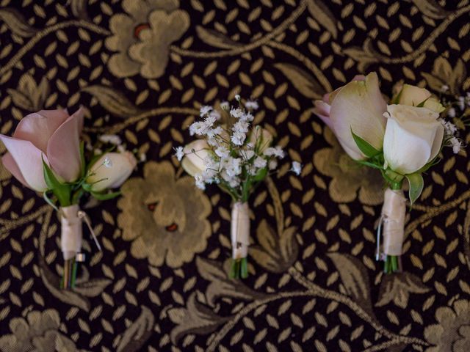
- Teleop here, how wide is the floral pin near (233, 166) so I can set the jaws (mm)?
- 67 mm
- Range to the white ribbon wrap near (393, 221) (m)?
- 0.41 m
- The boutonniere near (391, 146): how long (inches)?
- 4 in
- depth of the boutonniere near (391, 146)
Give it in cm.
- 38 cm
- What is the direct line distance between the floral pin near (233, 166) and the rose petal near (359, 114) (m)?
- 0.08 m
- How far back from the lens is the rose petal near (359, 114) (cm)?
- 39 cm
